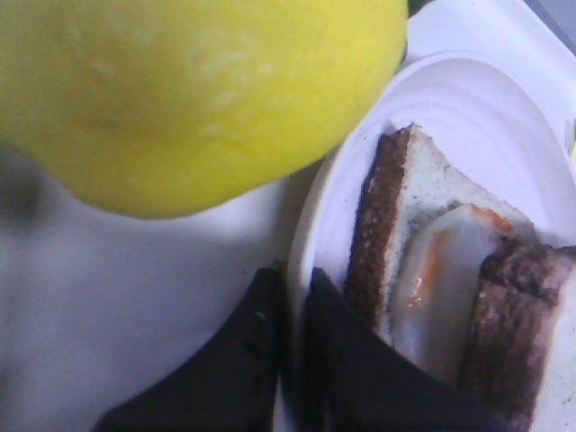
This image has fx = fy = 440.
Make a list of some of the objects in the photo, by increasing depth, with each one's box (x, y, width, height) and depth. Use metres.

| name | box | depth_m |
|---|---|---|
| yellow lemon | [0, 0, 408, 218] | 0.060 |
| bread slice | [458, 240, 118, 192] | 0.128 |
| bread slice | [345, 125, 191, 217] | 0.146 |

